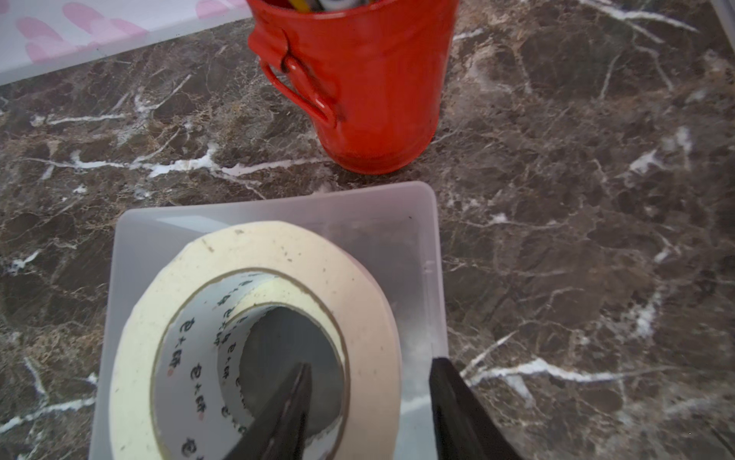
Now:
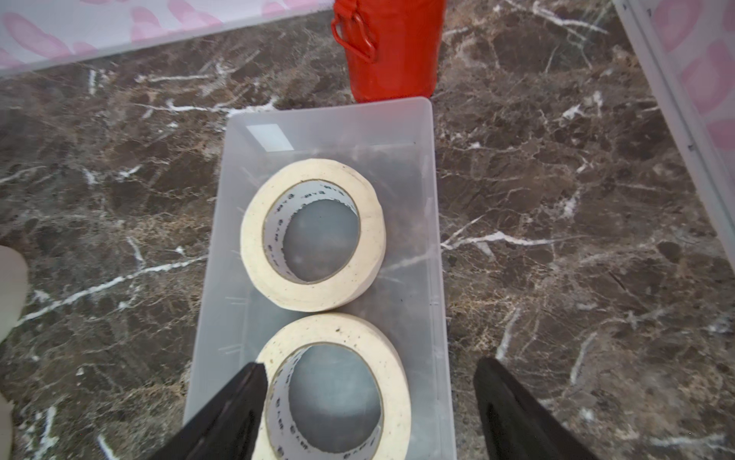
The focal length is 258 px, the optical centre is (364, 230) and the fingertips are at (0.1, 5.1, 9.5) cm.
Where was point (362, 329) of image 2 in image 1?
out of view
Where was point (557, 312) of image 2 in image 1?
out of view
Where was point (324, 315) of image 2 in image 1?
out of view
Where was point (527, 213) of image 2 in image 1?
[580, 329]
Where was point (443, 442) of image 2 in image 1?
out of view
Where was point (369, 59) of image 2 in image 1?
[326, 121]
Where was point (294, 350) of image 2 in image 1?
out of view
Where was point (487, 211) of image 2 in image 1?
[521, 325]
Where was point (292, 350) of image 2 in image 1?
out of view
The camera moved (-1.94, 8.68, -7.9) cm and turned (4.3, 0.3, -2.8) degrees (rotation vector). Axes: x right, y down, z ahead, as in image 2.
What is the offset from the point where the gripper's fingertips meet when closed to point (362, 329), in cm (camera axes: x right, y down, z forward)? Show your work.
In image 1: out of view, so can't triangulate
Depth: about 18.1 cm
Right of the camera: about -0.1 cm
Down from the camera: about 6.4 cm
From the fingertips = (right, down, depth) - fingertips = (-0.1, 6.4, 18.1) - (0.1, 5.1, 9.5) = (-0.2, 1.3, 8.6) cm
Is that point where the fingertips would close? no
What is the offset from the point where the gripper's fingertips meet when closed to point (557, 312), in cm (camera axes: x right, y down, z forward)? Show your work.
In image 1: out of view, so can't triangulate
Depth: about 20.6 cm
Right of the camera: about 15.5 cm
Down from the camera: about 6.1 cm
From the fingertips = (right, down, depth) - fingertips = (15.5, 6.1, 20.6) - (0.1, 5.1, 9.5) = (15.4, 1.0, 11.1) cm
Is that point where the fingertips would close? no
